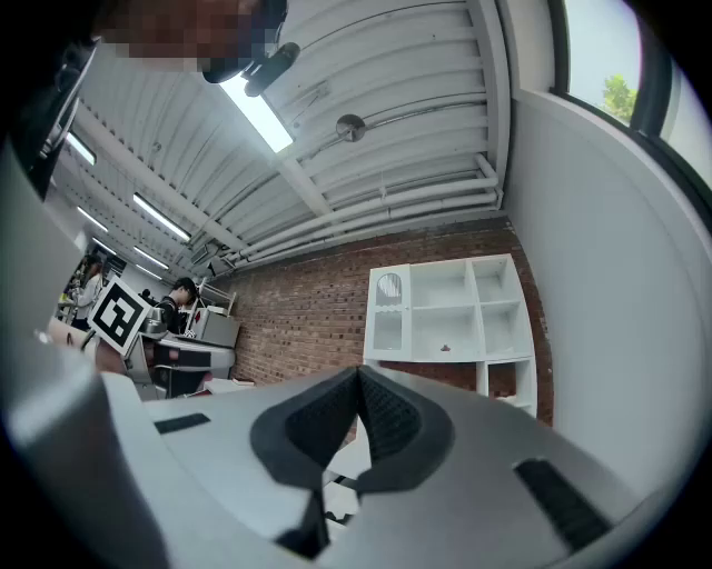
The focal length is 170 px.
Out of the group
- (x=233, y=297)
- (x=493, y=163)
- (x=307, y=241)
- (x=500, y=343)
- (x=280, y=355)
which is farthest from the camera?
(x=233, y=297)

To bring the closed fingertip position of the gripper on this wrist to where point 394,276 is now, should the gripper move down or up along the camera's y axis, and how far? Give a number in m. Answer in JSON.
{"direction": "up", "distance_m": 0.106}

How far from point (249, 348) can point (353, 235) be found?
206.5 cm

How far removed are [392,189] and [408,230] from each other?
1.647ft

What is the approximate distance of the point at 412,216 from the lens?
1.597 meters

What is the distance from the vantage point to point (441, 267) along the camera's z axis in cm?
113.8

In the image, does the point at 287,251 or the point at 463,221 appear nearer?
the point at 463,221

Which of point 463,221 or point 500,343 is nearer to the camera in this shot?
point 500,343

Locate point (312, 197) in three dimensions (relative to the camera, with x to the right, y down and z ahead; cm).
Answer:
(-53.2, -97.8, 174.4)

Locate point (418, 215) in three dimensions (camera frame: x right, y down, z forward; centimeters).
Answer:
(60.2, -69.1, 157.1)

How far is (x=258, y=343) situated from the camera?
77.42 inches

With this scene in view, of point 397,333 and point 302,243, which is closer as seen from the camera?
point 397,333

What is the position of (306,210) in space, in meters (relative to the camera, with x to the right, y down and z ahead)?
(-0.720, -1.002, 2.143)

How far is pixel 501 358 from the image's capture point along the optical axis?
2.308ft

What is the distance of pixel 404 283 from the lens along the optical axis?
113.4 centimetres

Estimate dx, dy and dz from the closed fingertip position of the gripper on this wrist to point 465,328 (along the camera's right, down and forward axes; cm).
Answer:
(76.3, 26.7, 95.1)

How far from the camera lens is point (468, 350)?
3.238ft

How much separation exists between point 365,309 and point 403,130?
5.574 feet

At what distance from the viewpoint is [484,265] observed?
101.9 cm

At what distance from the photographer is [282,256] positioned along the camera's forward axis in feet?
8.413

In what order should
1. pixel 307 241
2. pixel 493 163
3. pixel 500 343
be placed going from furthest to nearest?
pixel 307 241 > pixel 493 163 > pixel 500 343

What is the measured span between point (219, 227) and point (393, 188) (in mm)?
3027

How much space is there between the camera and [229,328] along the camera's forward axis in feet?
6.798

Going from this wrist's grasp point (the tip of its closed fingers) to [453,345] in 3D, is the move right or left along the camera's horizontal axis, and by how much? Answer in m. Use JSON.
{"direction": "right", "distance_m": 0.667}

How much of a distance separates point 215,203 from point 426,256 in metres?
3.141

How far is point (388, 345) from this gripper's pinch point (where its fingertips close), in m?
0.967

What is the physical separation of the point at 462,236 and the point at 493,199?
1.476 feet
